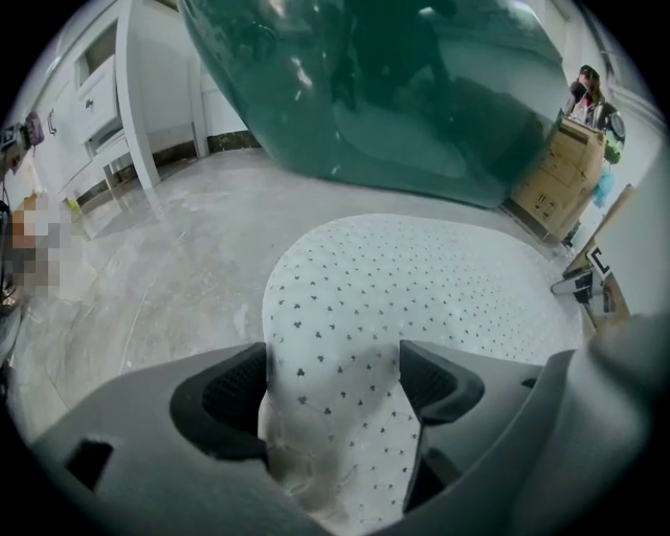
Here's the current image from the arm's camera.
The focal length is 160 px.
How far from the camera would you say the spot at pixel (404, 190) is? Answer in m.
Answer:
Close to 0.328 meters.
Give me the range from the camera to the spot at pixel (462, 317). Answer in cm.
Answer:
13.3 centimeters or so.
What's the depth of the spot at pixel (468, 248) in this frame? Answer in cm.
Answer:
It's 21.9 centimeters away.
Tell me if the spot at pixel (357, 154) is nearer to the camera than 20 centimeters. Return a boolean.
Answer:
False
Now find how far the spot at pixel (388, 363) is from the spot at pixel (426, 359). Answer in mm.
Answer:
The distance is about 56 millimeters.
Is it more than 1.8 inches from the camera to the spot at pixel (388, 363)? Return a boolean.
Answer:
True
